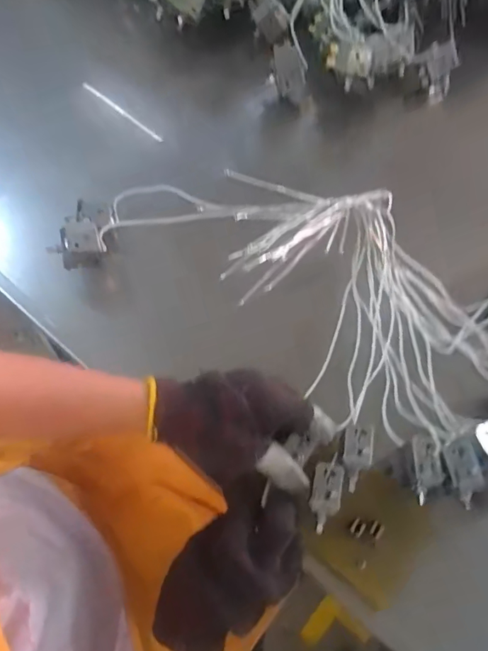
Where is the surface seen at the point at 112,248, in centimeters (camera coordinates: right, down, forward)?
(-15.1, -8.4, 54.6)

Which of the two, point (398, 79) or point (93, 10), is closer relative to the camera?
point (398, 79)

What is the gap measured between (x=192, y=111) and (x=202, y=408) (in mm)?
661

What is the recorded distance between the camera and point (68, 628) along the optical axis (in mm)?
336

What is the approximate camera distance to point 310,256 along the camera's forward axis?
60.3 centimetres

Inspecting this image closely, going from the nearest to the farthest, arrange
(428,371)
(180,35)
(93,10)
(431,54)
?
(428,371) → (431,54) → (180,35) → (93,10)

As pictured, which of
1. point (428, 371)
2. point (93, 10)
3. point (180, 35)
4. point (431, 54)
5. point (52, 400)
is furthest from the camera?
point (93, 10)

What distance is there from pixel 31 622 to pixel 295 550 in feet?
0.641

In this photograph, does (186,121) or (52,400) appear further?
(186,121)

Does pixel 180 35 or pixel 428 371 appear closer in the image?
pixel 428 371

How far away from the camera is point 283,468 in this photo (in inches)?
13.91

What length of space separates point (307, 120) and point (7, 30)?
62.7 centimetres

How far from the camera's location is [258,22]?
730 millimetres

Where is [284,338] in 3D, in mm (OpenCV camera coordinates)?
(50, 20, 597)

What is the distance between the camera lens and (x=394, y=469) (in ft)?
1.449

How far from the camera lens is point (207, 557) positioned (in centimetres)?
33.7

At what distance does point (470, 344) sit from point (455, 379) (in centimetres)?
4.0

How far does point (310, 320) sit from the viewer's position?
598mm

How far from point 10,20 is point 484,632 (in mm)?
1228

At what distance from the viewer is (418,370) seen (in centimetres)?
49.5

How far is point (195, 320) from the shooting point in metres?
0.583

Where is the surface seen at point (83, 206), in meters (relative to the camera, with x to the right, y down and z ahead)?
(-0.174, -0.125, 0.524)

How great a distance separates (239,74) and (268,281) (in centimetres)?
47.0
